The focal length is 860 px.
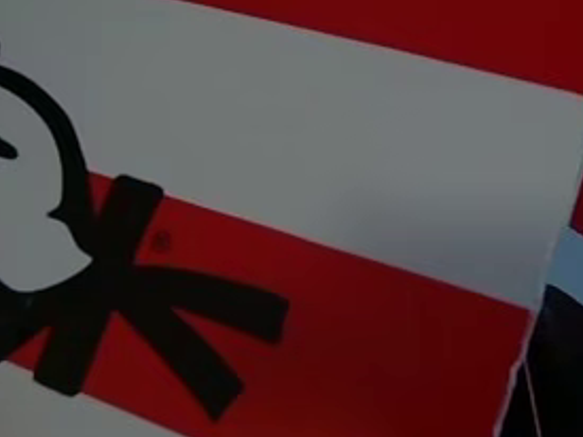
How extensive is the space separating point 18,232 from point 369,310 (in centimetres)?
3.8

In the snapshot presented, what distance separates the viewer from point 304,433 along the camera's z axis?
0.243ft

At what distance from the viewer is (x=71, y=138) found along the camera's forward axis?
0.091m

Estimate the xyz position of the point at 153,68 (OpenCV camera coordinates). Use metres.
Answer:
(-0.014, -0.015, 0.090)

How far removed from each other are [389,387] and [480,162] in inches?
0.83

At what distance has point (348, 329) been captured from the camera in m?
0.075

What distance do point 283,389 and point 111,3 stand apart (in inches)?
1.81

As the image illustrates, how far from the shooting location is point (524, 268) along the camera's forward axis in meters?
0.070

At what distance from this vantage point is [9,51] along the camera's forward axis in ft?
0.320

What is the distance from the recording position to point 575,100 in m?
0.072

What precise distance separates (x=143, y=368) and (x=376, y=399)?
0.022 m

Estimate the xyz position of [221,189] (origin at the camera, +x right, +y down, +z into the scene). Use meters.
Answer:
(-0.006, -0.003, 0.083)

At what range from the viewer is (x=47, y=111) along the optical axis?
0.093 meters

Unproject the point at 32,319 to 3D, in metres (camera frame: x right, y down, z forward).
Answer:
(-0.024, 0.009, 0.087)

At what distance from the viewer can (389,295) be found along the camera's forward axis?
0.245 feet

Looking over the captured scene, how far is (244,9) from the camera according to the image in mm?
88

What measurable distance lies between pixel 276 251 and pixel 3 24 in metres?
0.043
